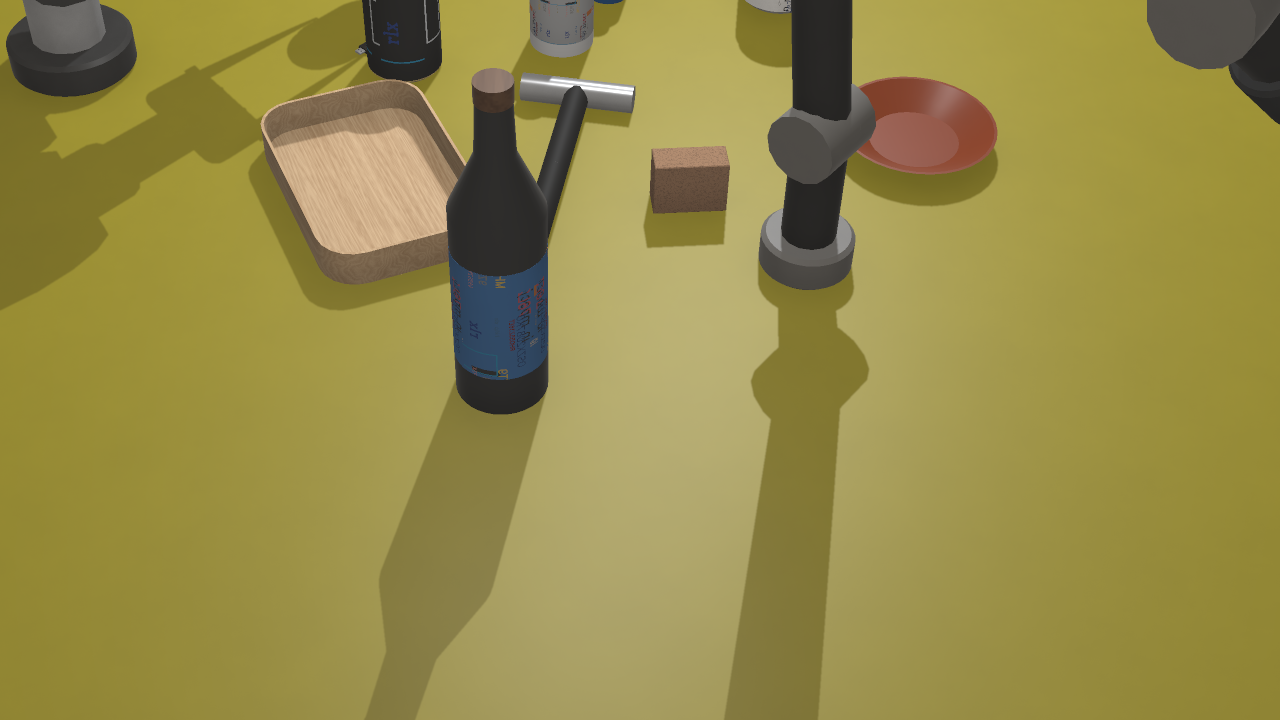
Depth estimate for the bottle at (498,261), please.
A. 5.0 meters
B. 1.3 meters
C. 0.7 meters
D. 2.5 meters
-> B. 1.3 meters
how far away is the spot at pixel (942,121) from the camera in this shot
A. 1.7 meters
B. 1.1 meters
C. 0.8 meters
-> A. 1.7 meters
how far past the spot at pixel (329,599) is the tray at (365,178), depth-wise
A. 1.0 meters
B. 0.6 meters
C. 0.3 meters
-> C. 0.3 meters
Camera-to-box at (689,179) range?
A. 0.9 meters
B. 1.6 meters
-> B. 1.6 meters
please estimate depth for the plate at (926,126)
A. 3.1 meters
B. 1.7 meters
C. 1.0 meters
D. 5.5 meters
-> B. 1.7 meters
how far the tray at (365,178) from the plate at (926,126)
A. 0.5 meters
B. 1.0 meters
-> A. 0.5 meters
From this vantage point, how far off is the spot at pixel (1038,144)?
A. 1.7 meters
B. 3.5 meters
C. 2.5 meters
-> A. 1.7 meters
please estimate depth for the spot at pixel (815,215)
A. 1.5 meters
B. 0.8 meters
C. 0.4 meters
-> A. 1.5 meters
